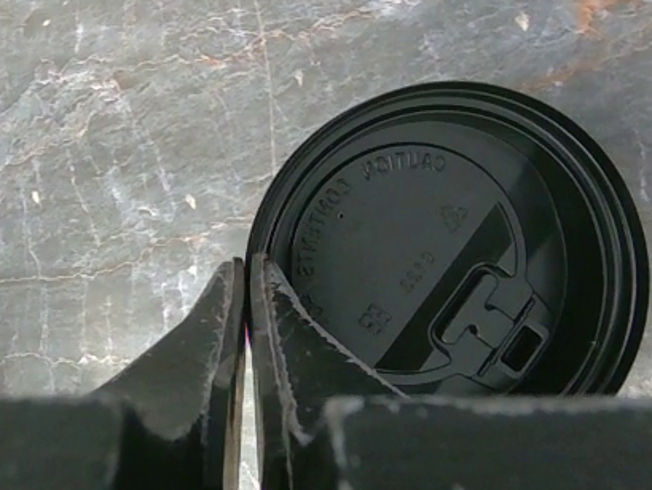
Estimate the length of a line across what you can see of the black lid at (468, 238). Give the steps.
Real size ≈ 8.2 cm
Edges: (251, 238), (643, 238)
Size in pixels = 643 − 251 = 392 px
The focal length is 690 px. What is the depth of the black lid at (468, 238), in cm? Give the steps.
Distance = focal length × real size / size in pixels = 690 × 8.2 / 392 = 14.4 cm
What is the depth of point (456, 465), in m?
0.032
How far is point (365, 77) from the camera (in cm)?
22.6
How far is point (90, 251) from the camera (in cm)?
26.2
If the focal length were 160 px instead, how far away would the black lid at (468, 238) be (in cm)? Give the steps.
Distance = focal length × real size / size in pixels = 160 × 8.2 / 392 = 3.3 cm
